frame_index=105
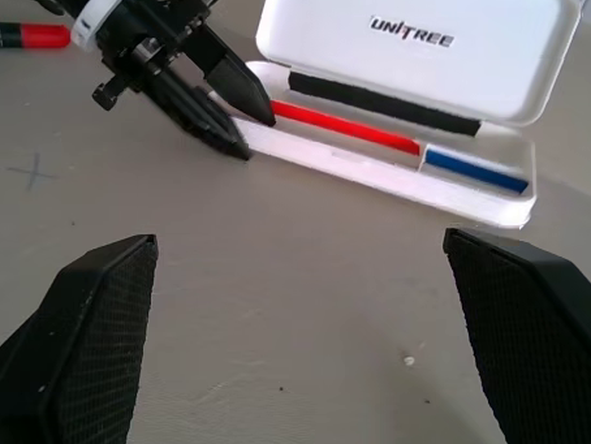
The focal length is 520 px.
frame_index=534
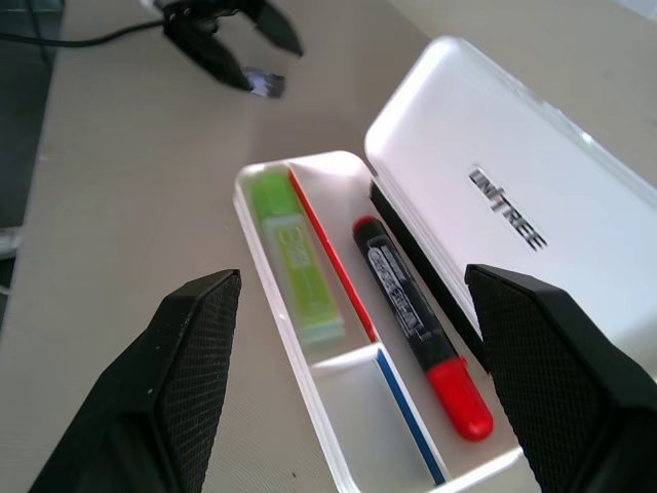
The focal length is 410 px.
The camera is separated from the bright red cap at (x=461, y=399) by 17.4 centimetres.
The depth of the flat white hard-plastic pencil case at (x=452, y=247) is 21.7 centimetres.
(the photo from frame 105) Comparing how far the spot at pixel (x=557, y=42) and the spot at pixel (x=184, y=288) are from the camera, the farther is the spot at pixel (x=557, y=42).
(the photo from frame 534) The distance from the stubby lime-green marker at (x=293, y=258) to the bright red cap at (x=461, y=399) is 10.5 centimetres.
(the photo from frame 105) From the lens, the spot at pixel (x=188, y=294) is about 23.2 centimetres away.
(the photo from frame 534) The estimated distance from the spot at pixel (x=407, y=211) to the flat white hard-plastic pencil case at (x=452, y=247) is 3.7 centimetres.
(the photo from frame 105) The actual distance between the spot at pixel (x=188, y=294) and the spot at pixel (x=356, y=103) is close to 18.7 centimetres.
